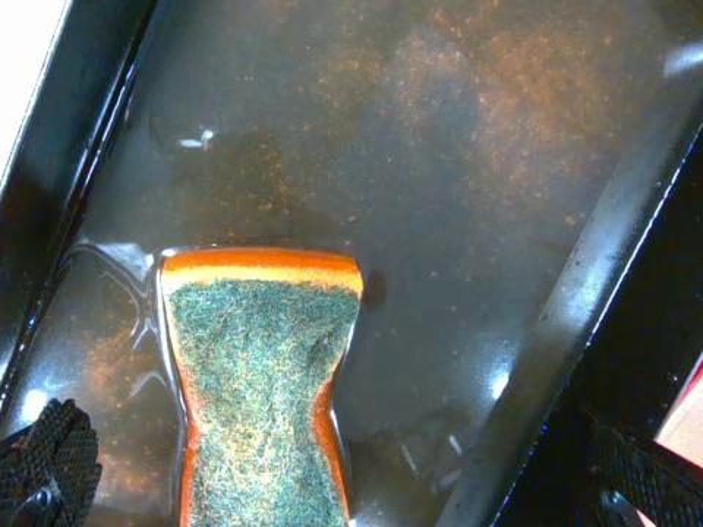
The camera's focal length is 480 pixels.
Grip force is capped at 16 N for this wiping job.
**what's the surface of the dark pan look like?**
It's wet and blotched with rusty brown speckles.

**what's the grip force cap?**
16 N

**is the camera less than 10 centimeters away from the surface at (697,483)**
Yes

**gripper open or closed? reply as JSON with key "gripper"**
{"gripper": "open"}

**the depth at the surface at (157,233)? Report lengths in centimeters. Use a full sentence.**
The z-distance from the camera to the surface at (157,233) is 13.6 centimeters.

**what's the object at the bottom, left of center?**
It's a sponge with a scouring pad on top.

